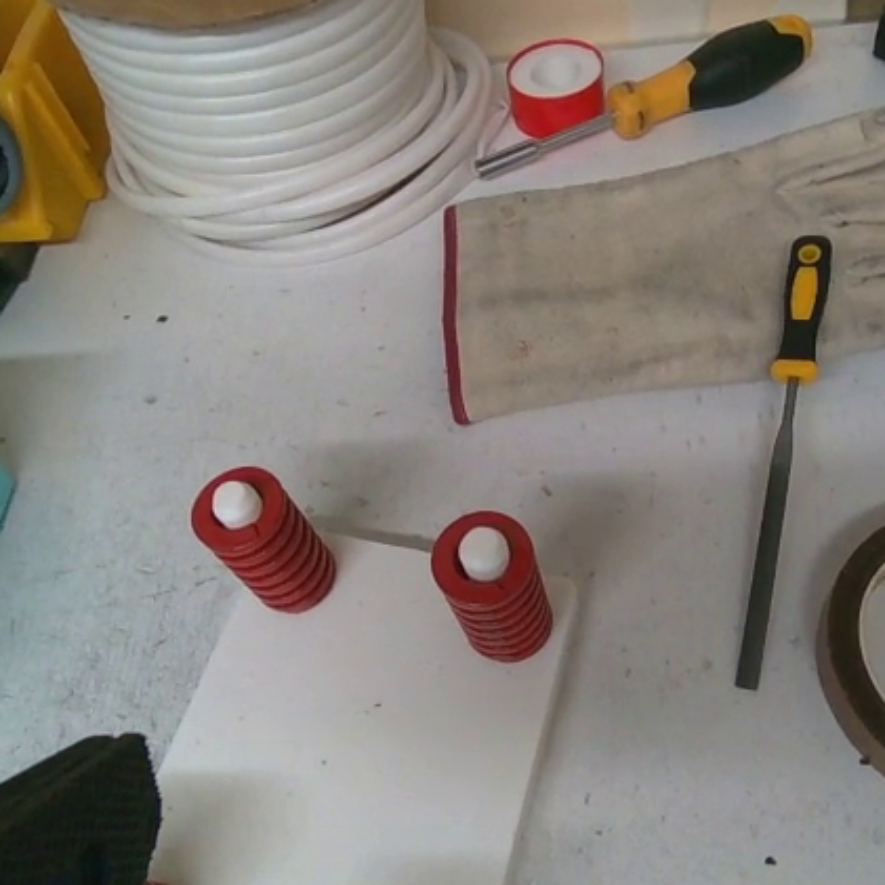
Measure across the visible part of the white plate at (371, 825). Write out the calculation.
Physical size ≈ 12.0 cm
Edges: (172, 749), (524, 814)
Size in pixels = √((524 - 172)² + (814 - 749)²) = 358 px
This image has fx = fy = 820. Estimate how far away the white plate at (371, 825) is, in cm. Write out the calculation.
Depth = focal length · physical size / size in pixels = 820 · 12.0 / 358 = 27.5 cm
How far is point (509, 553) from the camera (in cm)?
23.3
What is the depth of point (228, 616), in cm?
30.8
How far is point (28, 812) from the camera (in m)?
0.07
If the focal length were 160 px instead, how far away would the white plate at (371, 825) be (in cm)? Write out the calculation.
Depth = focal length · physical size / size in pixels = 160 · 12.0 / 358 = 5.4 cm
